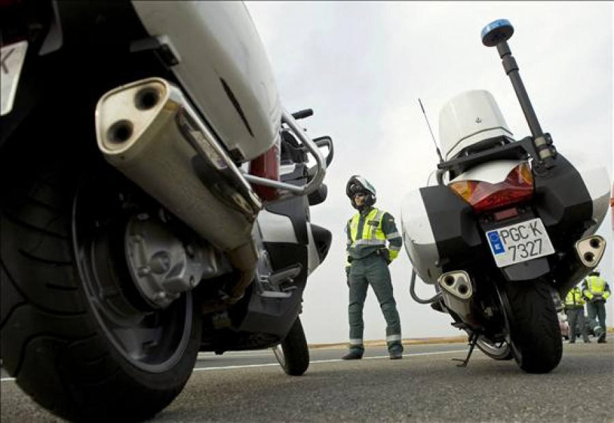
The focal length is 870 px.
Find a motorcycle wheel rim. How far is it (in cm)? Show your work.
Position in the image: (122, 307)
Opposite edges: (76, 195), (166, 370)
Span in pixels = √((166 - 76)² + (370 - 195)²) = 197 px
Real span ≈ 49.7 cm
Depth = focal length · real span / span in pixels = 870 · 49.7 / 197 = 219.5 cm
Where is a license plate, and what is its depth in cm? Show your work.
Position in the image: (519, 242)
Opposite edges: (490, 248), (549, 237)
Span in pixels = √((549 - 490)² + (248 - 237)²) = 60 px
Real span ≈ 21.1 cm
Depth = focal length · real span / span in pixels = 870 · 21.1 / 60 = 305.9 cm
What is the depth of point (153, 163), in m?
1.966
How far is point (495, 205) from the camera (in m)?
3.139
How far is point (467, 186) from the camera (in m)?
3.196
